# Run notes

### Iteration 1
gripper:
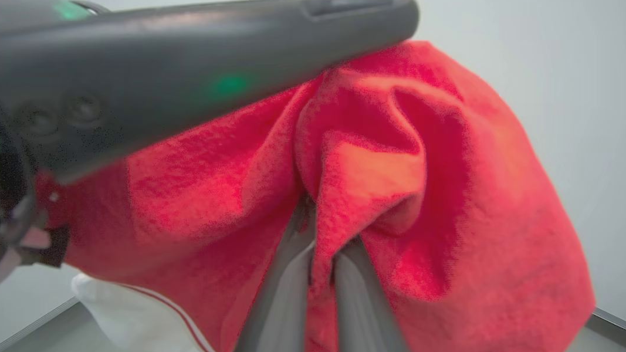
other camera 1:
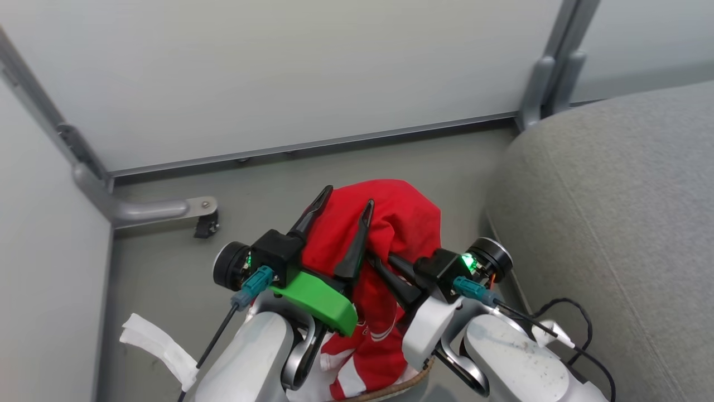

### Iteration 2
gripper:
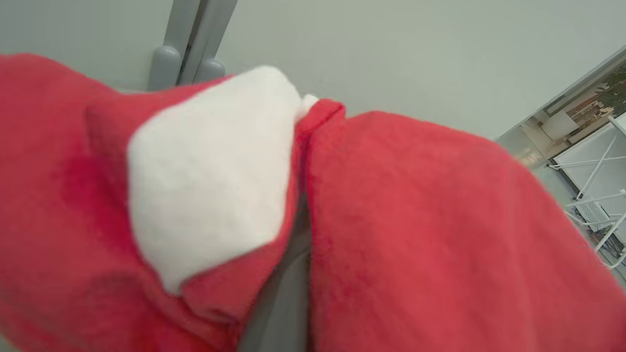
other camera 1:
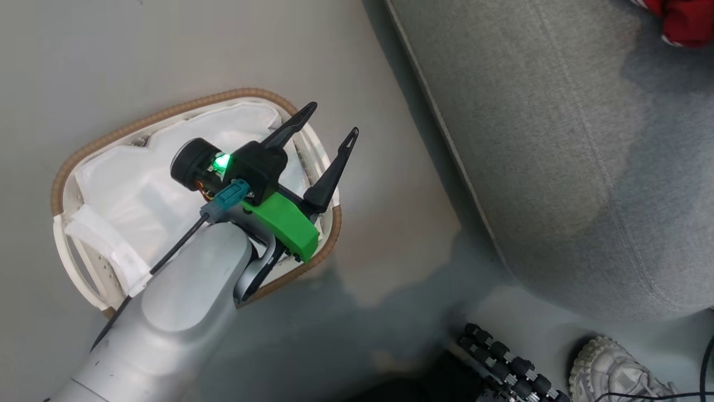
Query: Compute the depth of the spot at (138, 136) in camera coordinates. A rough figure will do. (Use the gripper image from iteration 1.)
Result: 6 centimeters
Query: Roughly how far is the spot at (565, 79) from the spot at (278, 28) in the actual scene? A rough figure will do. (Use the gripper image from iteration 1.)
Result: 53 centimeters
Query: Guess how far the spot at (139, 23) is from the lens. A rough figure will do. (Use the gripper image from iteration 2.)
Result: 40 centimeters
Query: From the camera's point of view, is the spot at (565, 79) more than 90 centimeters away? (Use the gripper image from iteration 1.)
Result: no
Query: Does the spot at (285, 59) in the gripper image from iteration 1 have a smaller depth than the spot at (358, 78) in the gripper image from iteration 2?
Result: yes
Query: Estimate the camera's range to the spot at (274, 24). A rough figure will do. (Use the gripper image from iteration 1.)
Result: 6 centimeters
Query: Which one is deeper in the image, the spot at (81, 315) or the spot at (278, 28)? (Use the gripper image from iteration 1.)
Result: the spot at (81, 315)
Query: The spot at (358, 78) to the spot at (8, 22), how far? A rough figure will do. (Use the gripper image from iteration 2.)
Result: 55 centimeters
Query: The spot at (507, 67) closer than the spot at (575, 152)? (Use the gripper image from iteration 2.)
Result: yes
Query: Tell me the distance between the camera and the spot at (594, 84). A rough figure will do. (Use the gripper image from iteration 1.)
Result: 40 centimeters
